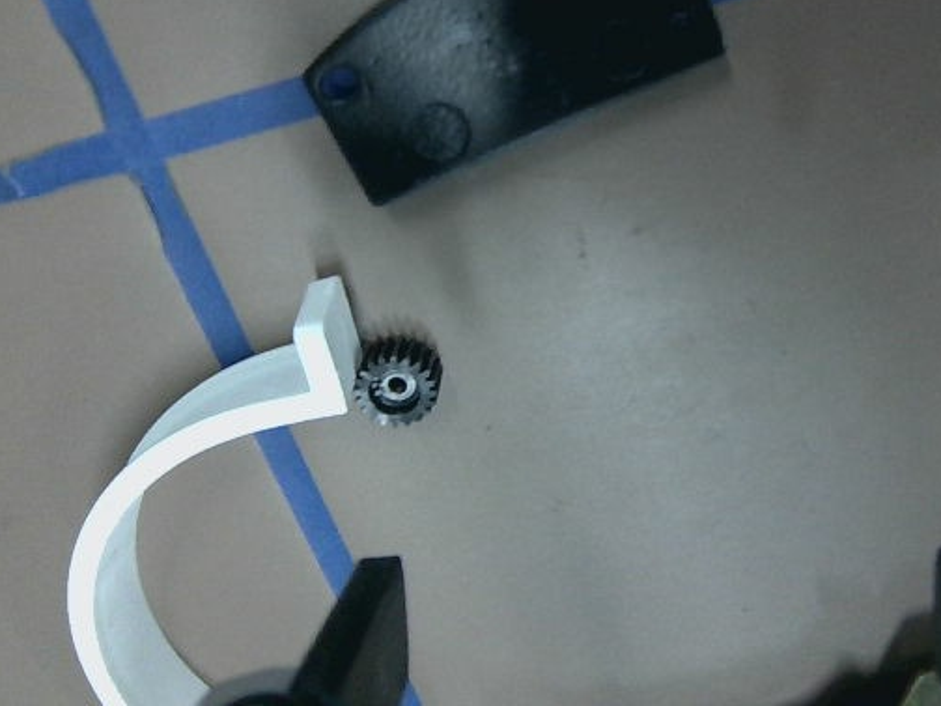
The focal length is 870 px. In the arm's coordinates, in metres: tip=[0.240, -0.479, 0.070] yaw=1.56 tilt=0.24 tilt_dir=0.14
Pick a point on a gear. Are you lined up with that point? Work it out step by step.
Gear: at (398, 378)
Where the gripper would land: (632, 371)
Gap right in the picture ≈ -0.061 m
Gap up in the picture ≈ 0.004 m
Picture right, in the arm's axes = (cos(yaw), sin(yaw)) = (cos(1.56), sin(1.56)) = (0.011, 1.000)
Picture up, in the arm's axes = (-sin(yaw), cos(yaw)) = (-1.000, 0.011)
Move = gap right × picture right + gap up × picture up = -0.061 × (0.011, 1.000) + 0.004 × (-1.000, 0.011) = (-0.005, -0.061) m
Target = tip + move = (0.240, -0.479) + (-0.005, -0.061) = (0.235, -0.540) m
Length of the move = √((-0.005)² + (-0.061)²) = 0.061 m
Lined up (within 0.02 m)? 0.061 ≥ 0.02, so no
